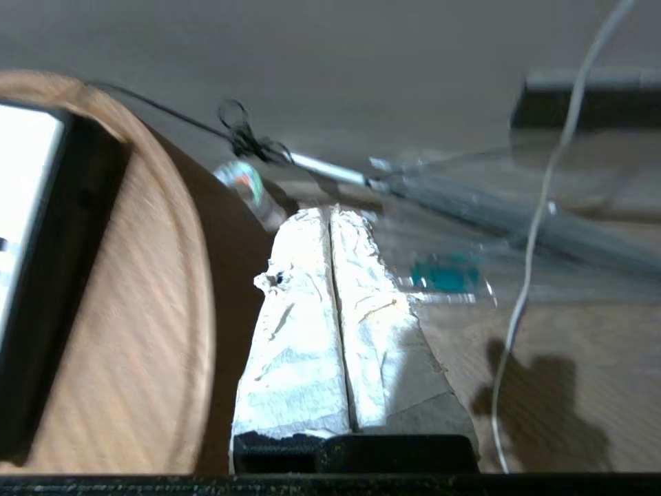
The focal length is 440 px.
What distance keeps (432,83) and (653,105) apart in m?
0.20

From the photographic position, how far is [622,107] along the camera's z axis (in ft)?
1.43

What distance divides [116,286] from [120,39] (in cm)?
28.0

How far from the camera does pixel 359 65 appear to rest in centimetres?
41.9

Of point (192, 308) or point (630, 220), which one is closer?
point (192, 308)

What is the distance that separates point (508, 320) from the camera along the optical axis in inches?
29.77

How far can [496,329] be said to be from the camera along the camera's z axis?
758 millimetres

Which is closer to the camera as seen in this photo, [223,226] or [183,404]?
[183,404]

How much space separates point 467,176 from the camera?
24.13 inches

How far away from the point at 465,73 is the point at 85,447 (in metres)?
0.42

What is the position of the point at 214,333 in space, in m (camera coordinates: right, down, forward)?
(-0.064, 0.047, 0.235)

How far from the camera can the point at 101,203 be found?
262 millimetres

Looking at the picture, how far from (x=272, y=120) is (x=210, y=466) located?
0.42 metres

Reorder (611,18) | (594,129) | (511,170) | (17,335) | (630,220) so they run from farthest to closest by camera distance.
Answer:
1. (630,220)
2. (511,170)
3. (594,129)
4. (611,18)
5. (17,335)

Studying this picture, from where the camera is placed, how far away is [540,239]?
621 mm

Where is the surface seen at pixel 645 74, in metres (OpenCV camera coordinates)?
(0.263, -0.146, 0.393)

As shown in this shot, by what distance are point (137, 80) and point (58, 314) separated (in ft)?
1.10

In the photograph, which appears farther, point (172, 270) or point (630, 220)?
point (630, 220)

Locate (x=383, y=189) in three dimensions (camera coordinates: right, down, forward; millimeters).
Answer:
(73, -82, 634)

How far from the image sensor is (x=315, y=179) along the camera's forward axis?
2.558 feet

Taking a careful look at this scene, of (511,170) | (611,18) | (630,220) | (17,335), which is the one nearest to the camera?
(17,335)

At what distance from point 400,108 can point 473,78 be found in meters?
0.09

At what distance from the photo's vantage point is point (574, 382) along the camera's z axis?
719mm
